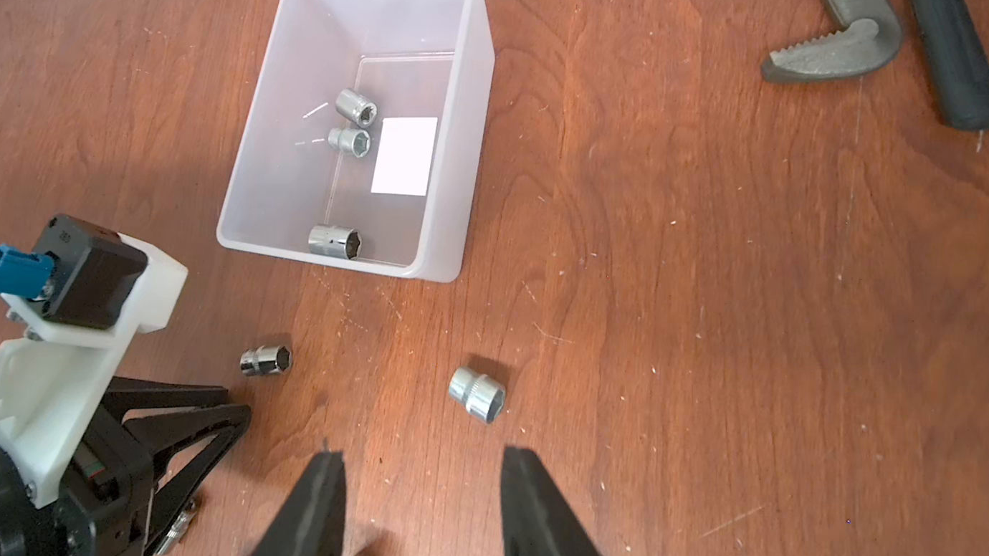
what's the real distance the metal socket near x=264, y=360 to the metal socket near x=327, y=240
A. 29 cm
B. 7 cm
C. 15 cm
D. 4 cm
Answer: B.
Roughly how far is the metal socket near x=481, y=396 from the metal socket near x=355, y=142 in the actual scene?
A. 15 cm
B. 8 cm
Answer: A.
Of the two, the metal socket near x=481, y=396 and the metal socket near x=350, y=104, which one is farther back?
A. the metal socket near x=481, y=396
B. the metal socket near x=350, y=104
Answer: B.
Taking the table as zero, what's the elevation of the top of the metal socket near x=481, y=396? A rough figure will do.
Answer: 2 cm.
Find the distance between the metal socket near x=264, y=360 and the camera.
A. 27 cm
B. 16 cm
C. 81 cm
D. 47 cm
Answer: A.
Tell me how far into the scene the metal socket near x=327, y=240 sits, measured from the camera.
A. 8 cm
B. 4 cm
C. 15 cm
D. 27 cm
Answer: D.
